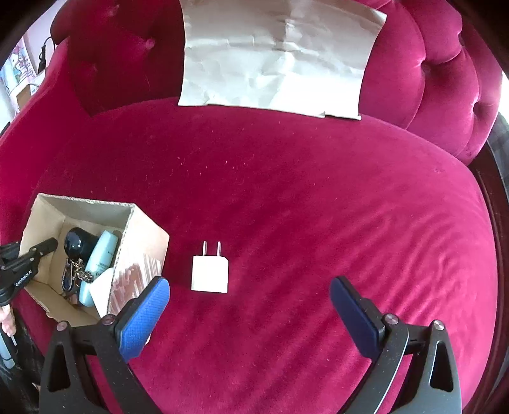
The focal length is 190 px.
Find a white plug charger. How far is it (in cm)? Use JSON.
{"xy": [209, 276], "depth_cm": 15.2}
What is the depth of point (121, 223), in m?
0.167
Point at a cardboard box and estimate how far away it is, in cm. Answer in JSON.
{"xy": [142, 246], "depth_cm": 13.7}
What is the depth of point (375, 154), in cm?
23.2
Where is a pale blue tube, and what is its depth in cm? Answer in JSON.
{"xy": [101, 258], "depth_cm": 15.4}
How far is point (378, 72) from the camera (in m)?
0.199
